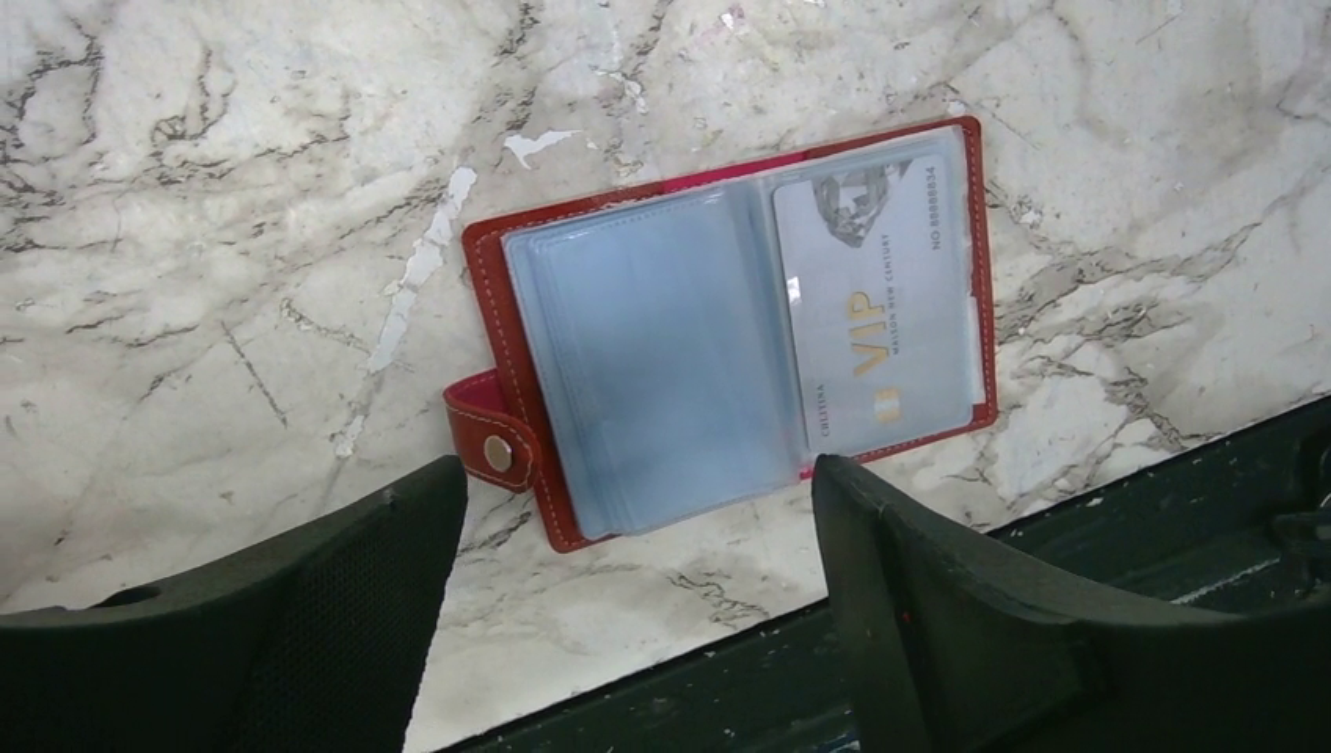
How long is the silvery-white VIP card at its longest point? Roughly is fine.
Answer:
about 9 centimeters
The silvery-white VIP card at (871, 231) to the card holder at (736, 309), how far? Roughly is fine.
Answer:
about 5 centimeters
